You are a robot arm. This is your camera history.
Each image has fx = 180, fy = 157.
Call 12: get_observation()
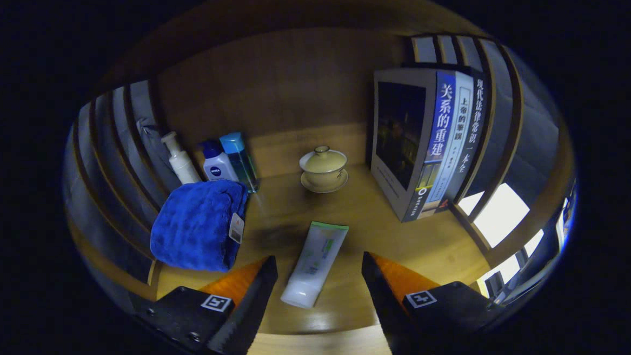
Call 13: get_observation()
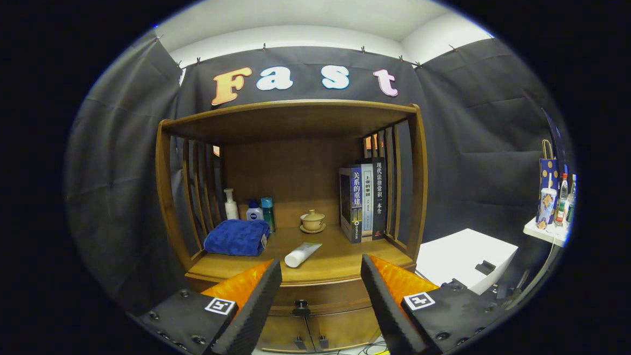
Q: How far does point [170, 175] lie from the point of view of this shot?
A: Maybe 13.2 in.
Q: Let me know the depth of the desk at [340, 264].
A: The depth is 16.2 in.
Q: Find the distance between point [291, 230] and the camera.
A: Approximately 27.5 in.
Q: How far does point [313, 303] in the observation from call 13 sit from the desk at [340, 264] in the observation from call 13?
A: Around 5.6 in, point to point.
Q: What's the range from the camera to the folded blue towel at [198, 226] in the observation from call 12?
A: 9.7 in, roughly.
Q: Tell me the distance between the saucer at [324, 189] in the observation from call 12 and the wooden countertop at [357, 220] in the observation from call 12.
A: approx 4.1 in
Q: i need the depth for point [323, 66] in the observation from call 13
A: Somewhere near 50.4 in.
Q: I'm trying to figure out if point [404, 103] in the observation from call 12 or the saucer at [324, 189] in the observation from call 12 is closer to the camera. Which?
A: point [404, 103] in the observation from call 12
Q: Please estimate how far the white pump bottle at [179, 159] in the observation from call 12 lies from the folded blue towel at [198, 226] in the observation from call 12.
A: approx 8.1 in
